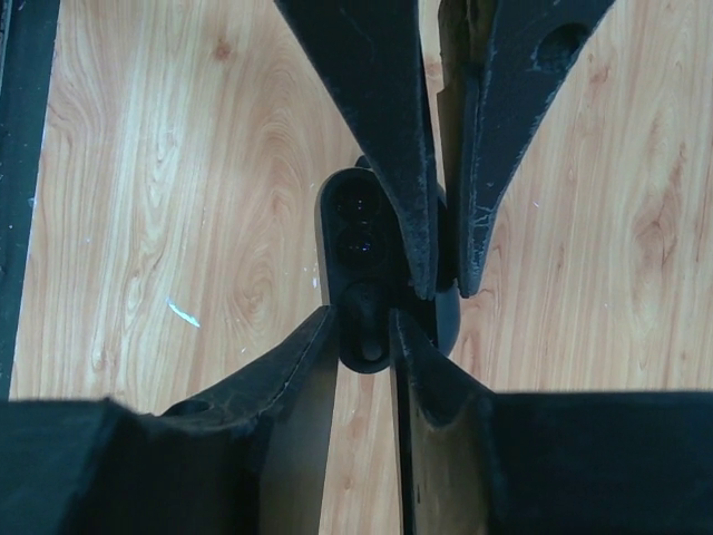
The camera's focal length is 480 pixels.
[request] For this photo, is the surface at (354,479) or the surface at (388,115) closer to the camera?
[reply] The surface at (388,115) is in front.
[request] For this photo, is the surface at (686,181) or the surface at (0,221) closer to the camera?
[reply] The surface at (0,221) is in front.
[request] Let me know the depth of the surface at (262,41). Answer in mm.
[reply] Estimated at 389 millimeters.
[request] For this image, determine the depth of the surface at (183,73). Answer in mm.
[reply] It's 378 millimeters away.
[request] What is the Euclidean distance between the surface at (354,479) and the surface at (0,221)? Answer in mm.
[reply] Best guess: 342 millimeters.
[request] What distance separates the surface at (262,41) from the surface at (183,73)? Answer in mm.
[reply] Estimated: 68 millimeters.
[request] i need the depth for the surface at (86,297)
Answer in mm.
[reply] Somewhere near 368 millimeters.
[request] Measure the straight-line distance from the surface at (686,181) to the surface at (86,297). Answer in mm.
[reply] That's roughly 570 millimeters.
